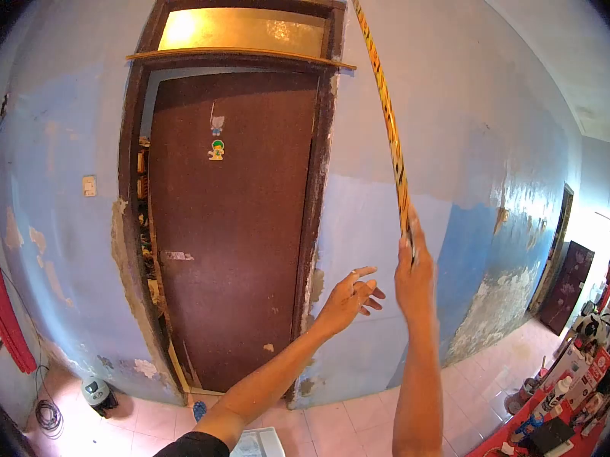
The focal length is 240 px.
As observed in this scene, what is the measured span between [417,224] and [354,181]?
600 mm

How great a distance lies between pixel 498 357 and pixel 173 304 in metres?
3.080

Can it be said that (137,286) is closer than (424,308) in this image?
No

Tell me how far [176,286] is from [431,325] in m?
1.199

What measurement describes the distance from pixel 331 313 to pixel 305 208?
0.629m

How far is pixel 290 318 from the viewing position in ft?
3.701

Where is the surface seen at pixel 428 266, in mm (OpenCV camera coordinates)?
(176, 54, 301)

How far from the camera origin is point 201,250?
1.039 meters

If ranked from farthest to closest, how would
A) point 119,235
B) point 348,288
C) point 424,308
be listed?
1. point 119,235
2. point 348,288
3. point 424,308

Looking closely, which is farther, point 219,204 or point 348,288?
point 219,204

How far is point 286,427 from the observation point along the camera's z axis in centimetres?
113.4

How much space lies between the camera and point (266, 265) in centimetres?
104.7

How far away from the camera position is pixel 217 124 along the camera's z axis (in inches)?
33.26

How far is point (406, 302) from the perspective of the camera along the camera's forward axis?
29.4cm

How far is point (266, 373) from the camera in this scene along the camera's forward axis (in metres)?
0.332

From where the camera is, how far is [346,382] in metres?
1.314

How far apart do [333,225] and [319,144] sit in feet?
1.049

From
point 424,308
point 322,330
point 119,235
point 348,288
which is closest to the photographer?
point 424,308

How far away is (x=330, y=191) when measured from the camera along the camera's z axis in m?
0.893

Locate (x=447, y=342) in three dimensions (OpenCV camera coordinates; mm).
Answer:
(1096, 883, 1419)

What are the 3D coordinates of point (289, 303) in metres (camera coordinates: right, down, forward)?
(-0.074, 0.365, 1.104)

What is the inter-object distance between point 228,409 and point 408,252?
0.386 m
